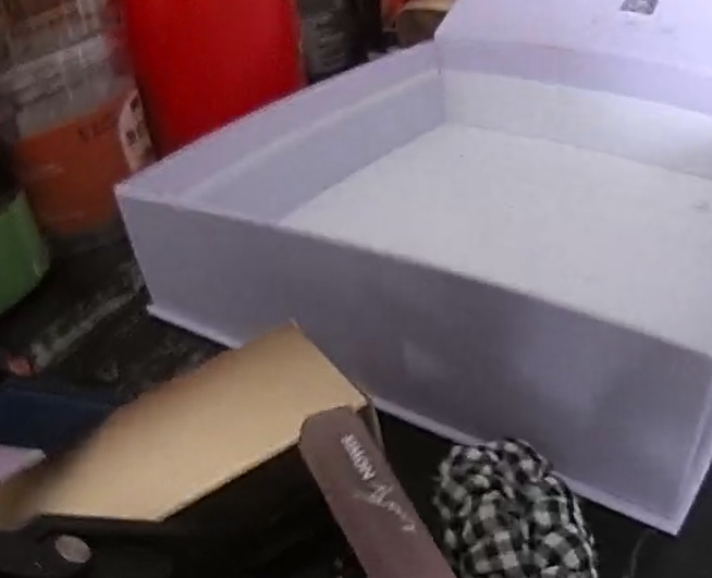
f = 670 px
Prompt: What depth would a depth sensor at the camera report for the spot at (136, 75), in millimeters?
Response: Looks like 357 mm.

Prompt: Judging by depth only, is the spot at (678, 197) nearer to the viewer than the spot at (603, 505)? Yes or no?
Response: No

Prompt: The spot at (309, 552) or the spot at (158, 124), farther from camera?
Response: The spot at (158, 124) is farther.

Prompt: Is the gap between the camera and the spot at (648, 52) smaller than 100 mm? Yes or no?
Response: No

